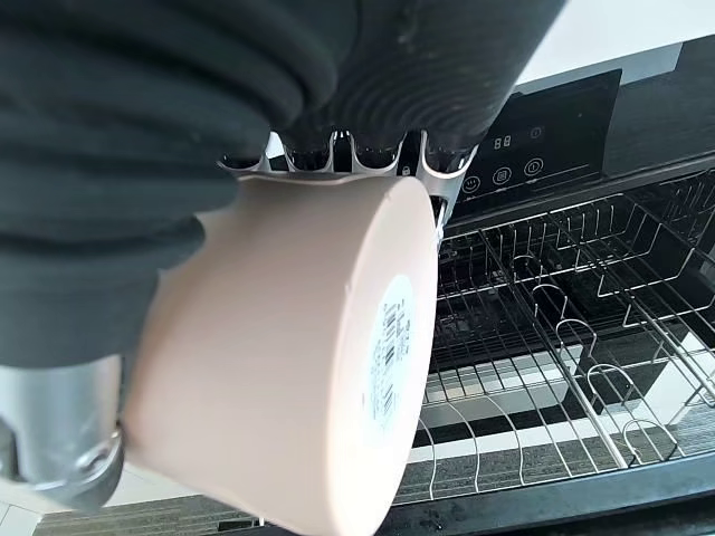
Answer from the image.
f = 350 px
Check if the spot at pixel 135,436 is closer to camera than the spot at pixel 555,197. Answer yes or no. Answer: yes
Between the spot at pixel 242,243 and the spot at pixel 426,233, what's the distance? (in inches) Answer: 2.1 inches
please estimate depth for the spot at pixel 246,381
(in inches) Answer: 2.7 inches
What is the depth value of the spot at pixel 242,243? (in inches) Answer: 2.9 inches
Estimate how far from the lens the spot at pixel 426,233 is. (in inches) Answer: 4.0 inches
